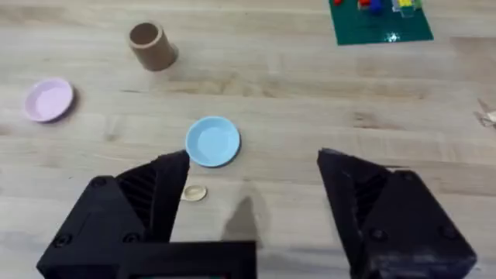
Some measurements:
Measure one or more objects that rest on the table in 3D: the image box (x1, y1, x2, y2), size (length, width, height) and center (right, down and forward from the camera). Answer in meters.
- brown cup: [129, 22, 177, 71], [0.063, 0.057, 0.058], [-0.153, -0.149, 0.459] m

